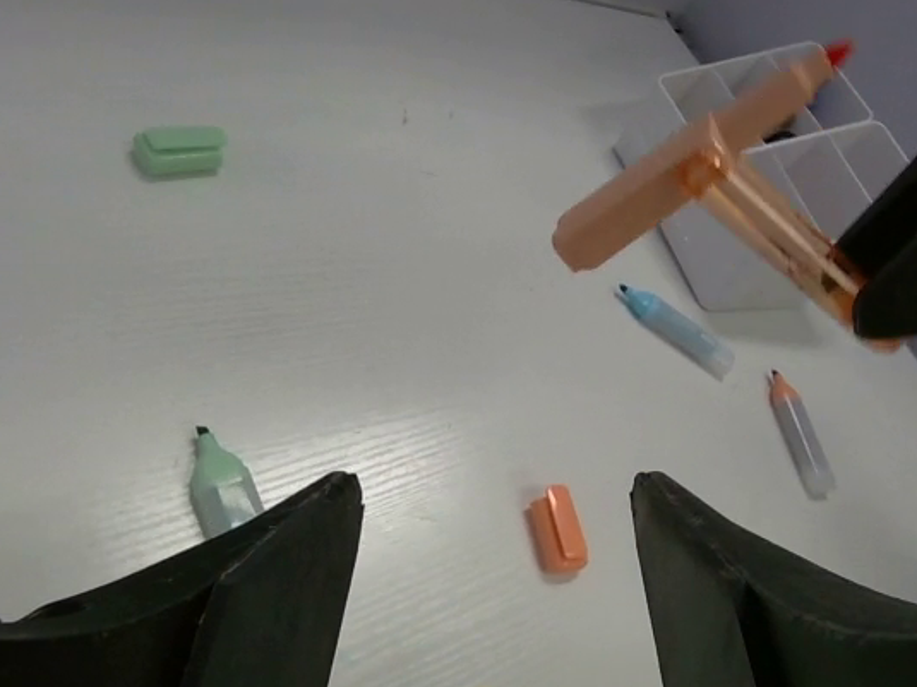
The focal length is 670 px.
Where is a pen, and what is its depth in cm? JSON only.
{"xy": [647, 307], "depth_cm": 48.3}
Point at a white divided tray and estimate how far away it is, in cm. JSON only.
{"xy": [842, 160], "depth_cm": 52.0}
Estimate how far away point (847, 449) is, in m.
0.533
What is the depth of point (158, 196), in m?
0.346
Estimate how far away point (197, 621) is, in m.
0.078
